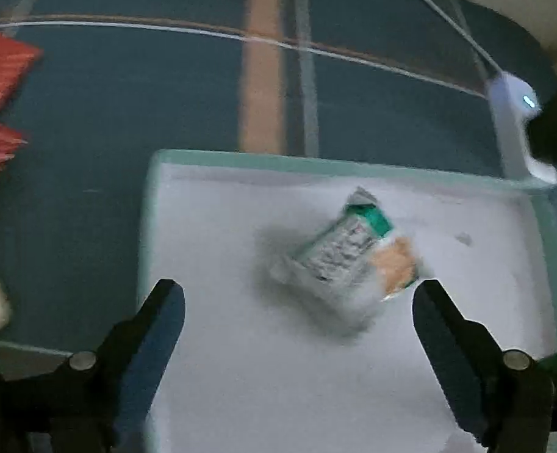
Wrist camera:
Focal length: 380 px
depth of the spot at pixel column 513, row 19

The camera is 390 millimeters from the spot at pixel column 513, row 19.

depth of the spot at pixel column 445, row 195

The camera is 242 millimeters from the spot at pixel column 445, row 195.

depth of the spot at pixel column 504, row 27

The camera is 376 millimeters from the spot at pixel column 504, row 27.

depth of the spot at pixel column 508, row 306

The camera is 239 millimeters from the spot at pixel column 508, row 306.

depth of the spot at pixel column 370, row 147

The camera is 250 millimeters from the spot at pixel column 370, row 147.

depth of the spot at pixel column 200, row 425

The camera is 169 millimeters from the spot at pixel column 200, row 425.

